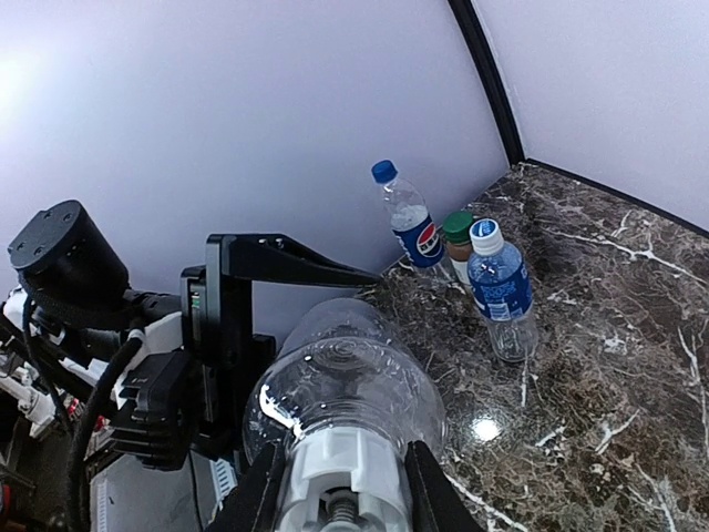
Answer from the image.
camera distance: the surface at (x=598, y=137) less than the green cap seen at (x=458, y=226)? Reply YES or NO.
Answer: NO.
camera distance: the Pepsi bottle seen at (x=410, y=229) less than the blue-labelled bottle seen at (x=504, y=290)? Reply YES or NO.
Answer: NO.
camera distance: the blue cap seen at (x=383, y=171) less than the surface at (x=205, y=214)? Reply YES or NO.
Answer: YES.
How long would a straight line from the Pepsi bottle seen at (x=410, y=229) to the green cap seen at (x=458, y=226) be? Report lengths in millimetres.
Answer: Around 100 mm.
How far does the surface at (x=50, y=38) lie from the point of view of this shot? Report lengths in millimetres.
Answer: Around 360 mm.
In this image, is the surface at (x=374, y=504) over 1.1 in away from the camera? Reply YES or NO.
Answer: YES.
